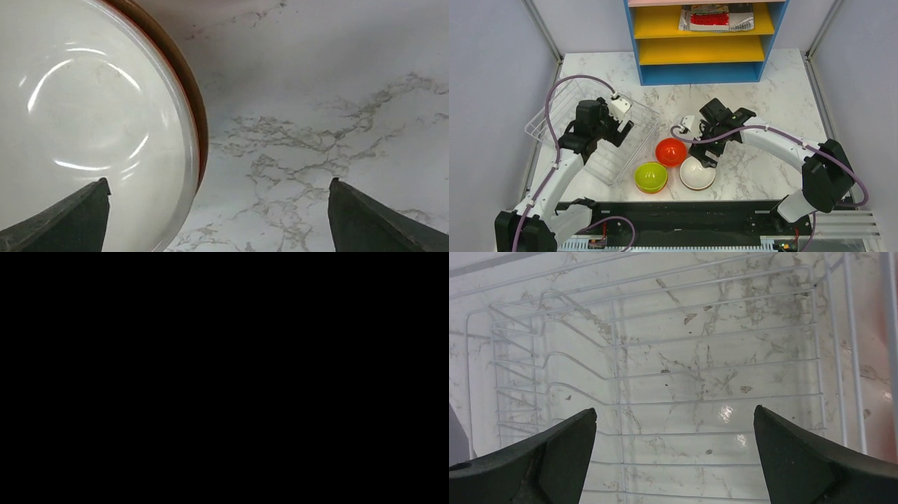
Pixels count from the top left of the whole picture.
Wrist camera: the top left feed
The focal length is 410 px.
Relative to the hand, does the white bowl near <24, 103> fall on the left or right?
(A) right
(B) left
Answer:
(B) left
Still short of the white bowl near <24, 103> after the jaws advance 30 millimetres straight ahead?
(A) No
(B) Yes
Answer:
(B) Yes
